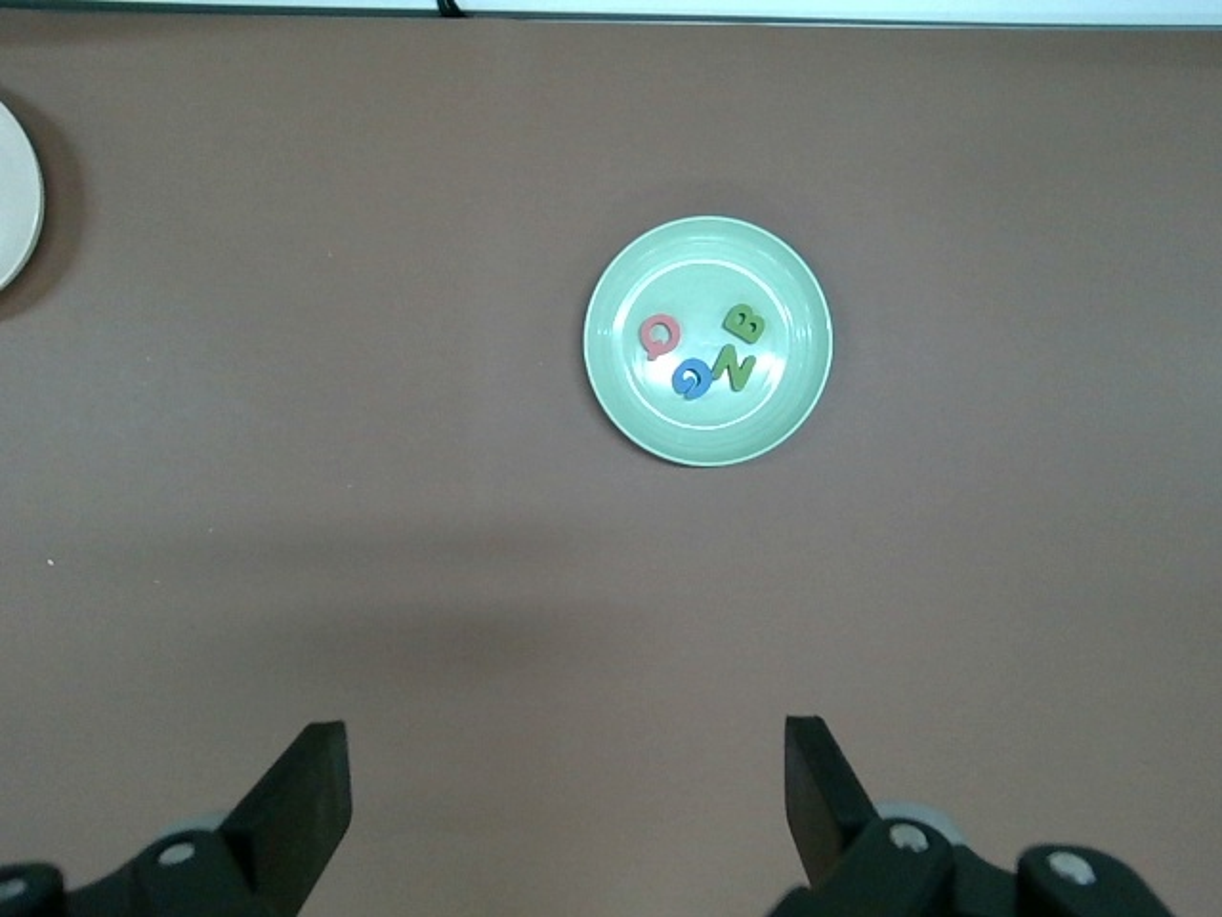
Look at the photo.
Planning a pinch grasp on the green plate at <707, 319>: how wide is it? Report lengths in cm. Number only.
19.6
